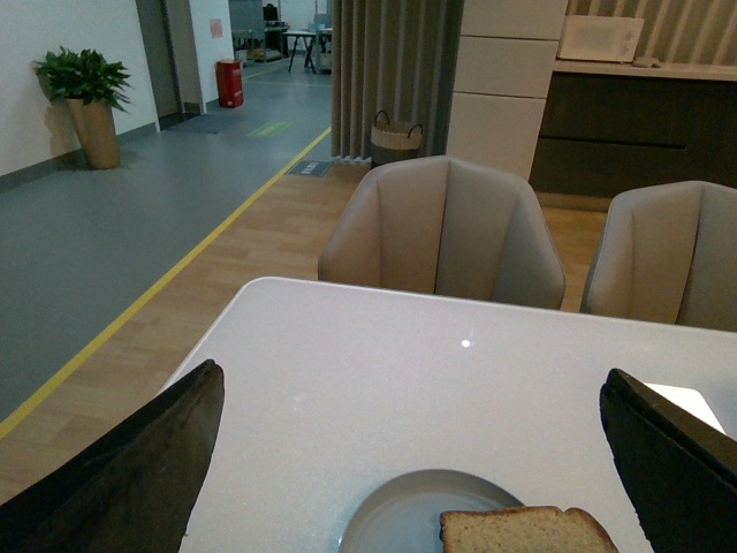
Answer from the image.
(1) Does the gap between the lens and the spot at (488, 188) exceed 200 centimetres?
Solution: No.
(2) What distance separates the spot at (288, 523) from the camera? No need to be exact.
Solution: About 44 centimetres.
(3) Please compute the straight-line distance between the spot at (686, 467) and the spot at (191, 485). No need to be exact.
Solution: About 9 centimetres.
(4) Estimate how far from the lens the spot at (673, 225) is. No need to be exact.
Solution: About 85 centimetres.
